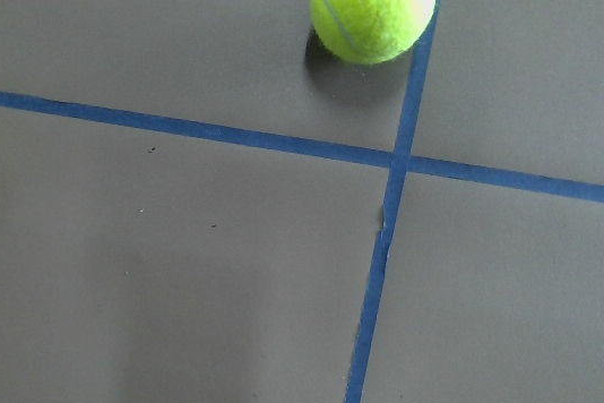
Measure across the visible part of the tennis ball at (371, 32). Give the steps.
Physical size ≈ 5.7 cm
Edges: (317, 32), (422, 32)
Apparent size = 422 - 317 = 105 px
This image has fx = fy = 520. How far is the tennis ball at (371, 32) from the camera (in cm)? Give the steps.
Distance = focal length * physical size / apparent size = 520 * 5.7 / 105 = 28.2 cm
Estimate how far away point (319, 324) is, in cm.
34.1
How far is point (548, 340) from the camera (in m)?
0.33
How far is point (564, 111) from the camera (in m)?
0.32
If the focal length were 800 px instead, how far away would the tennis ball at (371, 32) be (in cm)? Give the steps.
Distance = focal length * physical size / apparent size = 800 * 5.7 / 105 = 43.4 cm
